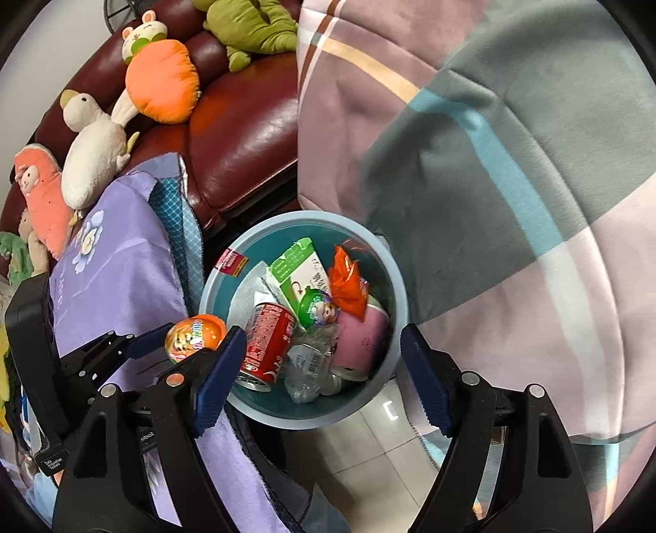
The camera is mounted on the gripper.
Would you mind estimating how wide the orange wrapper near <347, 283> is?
0.042 metres
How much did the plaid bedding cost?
I can't tell what the bedding cost from the photo.
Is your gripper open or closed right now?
It's open.
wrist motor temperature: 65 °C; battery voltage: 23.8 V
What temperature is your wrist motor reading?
My wrist motor is reading 65 °C.
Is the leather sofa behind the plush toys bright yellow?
No, the leather sofa is dark red.
